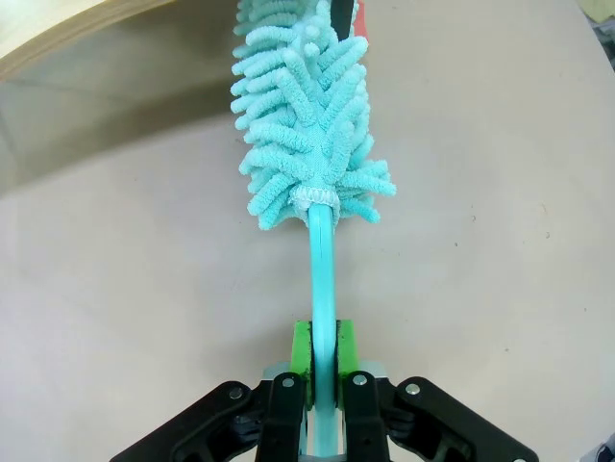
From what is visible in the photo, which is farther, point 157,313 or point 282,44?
point 157,313

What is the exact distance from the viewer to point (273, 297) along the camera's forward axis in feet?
0.823

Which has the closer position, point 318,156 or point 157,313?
point 318,156

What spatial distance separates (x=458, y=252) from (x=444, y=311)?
0.047 metres

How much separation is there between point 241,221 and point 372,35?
201 millimetres

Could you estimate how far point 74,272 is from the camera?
25.0 cm

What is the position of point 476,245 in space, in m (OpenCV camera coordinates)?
(0.137, 0.005, 0.255)

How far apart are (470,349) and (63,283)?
1.138 ft

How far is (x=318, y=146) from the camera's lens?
13.4 centimetres

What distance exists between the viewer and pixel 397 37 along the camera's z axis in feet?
0.884

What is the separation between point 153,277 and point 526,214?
1.029ft

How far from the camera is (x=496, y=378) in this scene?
247 mm

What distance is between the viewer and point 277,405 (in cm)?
9.1

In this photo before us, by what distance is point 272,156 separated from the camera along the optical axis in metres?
0.133

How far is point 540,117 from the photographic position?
0.266 metres

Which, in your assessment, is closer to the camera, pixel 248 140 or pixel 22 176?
pixel 248 140

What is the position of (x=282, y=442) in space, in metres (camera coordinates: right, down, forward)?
(-0.006, 0.051, 0.078)

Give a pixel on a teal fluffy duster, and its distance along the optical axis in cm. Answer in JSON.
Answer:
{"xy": [307, 135], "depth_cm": 13.4}
